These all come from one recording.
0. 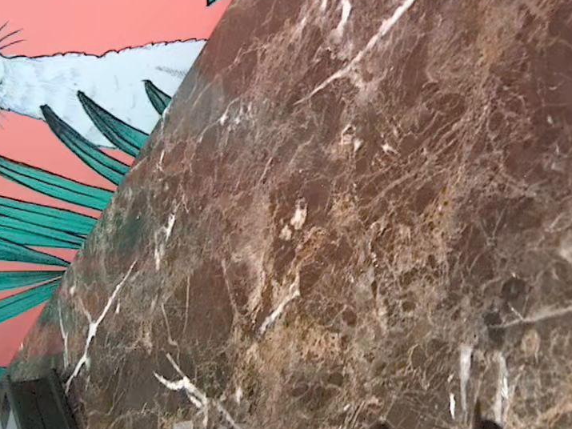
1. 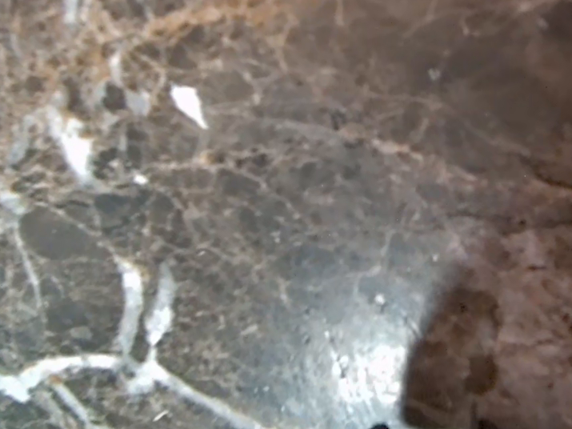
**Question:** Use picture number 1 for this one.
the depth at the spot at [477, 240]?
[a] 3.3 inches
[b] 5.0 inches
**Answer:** a

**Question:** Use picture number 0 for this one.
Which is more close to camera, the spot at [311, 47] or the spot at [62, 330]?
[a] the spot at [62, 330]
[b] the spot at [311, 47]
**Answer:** b

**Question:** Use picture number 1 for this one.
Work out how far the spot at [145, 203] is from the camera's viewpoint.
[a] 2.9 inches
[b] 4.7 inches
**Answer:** b

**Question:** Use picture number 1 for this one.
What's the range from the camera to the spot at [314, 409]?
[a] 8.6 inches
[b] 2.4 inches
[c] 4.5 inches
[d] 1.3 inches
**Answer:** c

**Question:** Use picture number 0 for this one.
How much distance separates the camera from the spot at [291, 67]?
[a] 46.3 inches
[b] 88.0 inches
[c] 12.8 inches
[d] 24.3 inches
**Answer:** c

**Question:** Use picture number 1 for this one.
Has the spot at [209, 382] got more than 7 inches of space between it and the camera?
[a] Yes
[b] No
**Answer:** b

